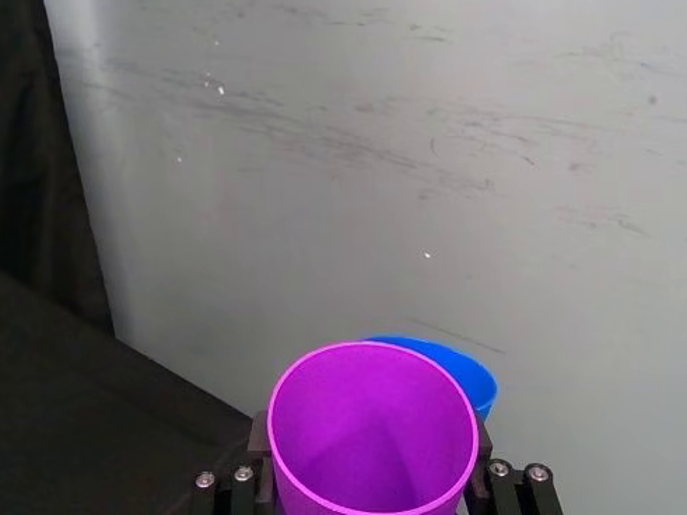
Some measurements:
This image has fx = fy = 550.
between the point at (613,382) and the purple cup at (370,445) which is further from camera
the point at (613,382)
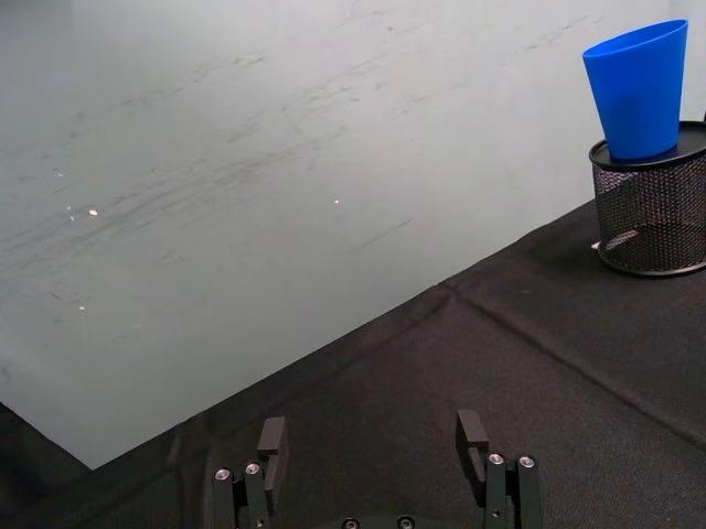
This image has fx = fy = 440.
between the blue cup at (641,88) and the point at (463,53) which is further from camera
the point at (463,53)
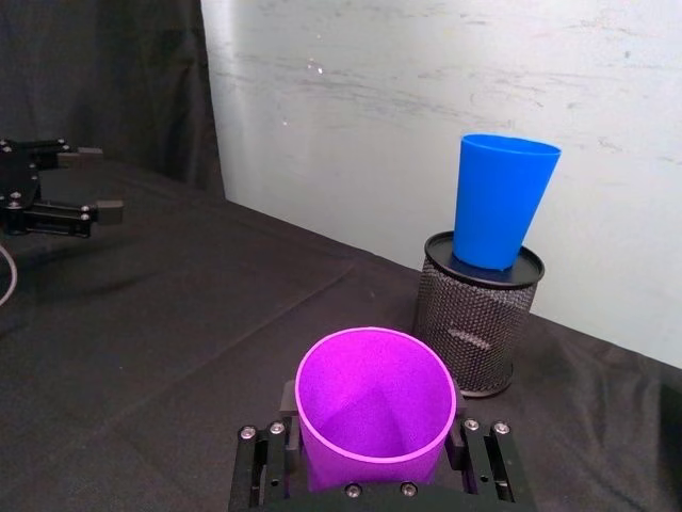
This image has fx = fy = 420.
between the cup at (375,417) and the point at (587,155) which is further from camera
the point at (587,155)
